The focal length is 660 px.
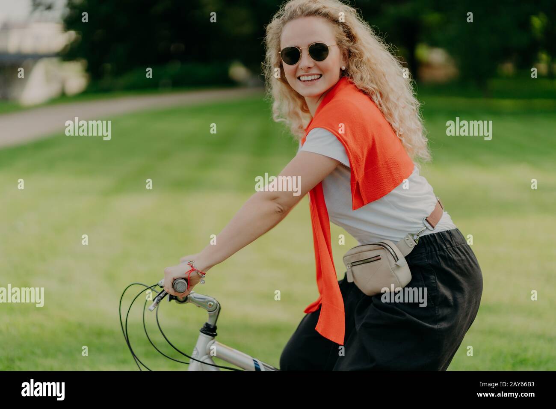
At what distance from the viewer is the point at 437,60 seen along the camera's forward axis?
222ft

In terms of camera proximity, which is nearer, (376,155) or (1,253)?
(376,155)

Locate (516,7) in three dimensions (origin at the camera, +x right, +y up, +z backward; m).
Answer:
(8.96, 7.41, -25.00)

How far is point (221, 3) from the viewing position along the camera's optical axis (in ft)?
136

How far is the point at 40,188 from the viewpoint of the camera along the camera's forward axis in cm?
1200

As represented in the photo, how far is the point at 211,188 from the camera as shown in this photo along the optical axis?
12.1 metres

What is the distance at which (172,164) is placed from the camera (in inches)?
596

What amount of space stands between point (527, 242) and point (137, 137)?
1407cm

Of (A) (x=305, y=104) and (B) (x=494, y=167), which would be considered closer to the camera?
(A) (x=305, y=104)

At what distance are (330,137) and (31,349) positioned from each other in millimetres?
3286

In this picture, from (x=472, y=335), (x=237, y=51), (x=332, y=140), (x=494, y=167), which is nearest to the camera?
(x=332, y=140)

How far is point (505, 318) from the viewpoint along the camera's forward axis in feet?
17.9

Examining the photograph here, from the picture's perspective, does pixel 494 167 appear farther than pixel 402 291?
Yes

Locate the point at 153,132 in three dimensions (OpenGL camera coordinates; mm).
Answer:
(-3953, 2285, -21062)

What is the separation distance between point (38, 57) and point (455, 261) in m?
50.2

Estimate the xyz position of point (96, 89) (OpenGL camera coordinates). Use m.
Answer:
(-10.87, 6.90, -39.75)

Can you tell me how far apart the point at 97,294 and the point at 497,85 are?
3813 cm

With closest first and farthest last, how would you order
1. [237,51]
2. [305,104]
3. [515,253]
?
1. [305,104]
2. [515,253]
3. [237,51]

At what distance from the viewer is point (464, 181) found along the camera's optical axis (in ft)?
41.2

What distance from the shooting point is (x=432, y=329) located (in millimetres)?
2570

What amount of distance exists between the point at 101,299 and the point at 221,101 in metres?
26.2

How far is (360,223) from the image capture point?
267 centimetres

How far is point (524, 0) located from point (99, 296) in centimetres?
2314
